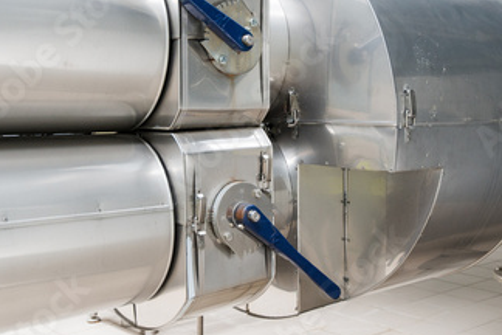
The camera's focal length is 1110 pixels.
1. Measure longest side of the panel hinge seen at <408, 110>.
0.11 m
2. What gripper opening do I need for the panel hinge seen at <408, 110>?
0.03 m
3. Find the depth of the valve lever seen at <191, 0>.
1.96 m
